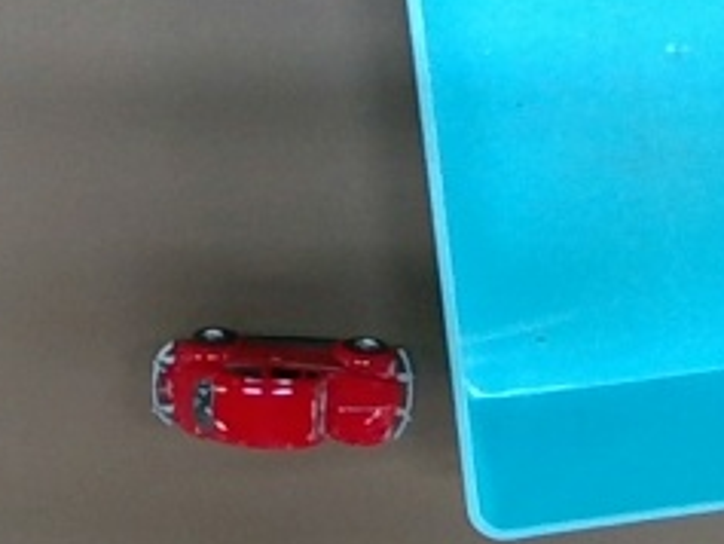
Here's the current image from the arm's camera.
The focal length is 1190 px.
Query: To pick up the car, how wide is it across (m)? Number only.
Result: 0.048
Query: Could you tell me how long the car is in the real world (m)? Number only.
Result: 0.116
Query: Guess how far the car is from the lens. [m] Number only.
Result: 0.510
